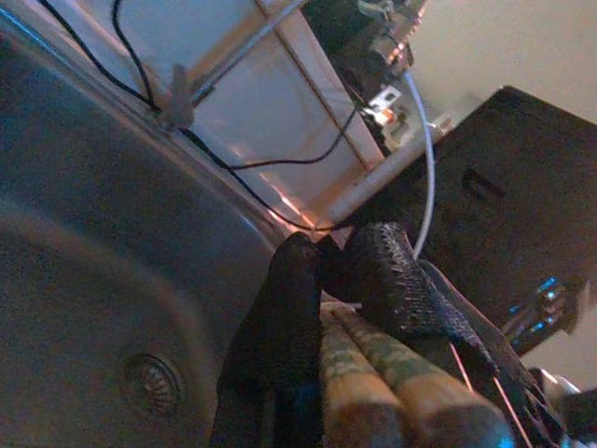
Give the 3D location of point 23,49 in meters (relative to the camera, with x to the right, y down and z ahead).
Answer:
(-0.244, -0.157, 0.324)

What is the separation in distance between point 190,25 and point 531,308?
0.572m

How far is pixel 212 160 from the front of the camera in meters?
0.571

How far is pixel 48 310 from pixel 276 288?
406mm

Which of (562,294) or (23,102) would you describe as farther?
(562,294)

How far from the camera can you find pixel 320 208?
0.772 meters

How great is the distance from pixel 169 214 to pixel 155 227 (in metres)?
0.026

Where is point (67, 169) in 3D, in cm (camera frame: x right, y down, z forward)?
(-25.4, -6.3, 40.0)

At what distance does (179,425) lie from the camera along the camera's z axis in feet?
1.437

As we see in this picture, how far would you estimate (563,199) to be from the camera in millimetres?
478

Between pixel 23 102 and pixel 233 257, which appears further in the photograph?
pixel 233 257

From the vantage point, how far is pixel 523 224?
0.490m

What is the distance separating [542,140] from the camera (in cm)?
52.0

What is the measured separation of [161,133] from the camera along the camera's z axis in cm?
46.1

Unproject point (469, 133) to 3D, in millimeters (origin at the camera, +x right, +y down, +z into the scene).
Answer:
(257, -144, 572)

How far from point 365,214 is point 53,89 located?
445 millimetres

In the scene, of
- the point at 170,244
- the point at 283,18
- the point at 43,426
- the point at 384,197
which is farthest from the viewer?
the point at 384,197

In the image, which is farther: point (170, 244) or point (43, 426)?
point (170, 244)

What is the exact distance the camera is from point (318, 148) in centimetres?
66.1

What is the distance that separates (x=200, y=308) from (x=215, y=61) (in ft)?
1.123

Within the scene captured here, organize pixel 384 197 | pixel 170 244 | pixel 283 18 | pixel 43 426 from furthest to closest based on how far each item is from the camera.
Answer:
pixel 384 197
pixel 170 244
pixel 283 18
pixel 43 426

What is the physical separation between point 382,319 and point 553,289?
1.675 feet

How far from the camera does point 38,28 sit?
1.187ft
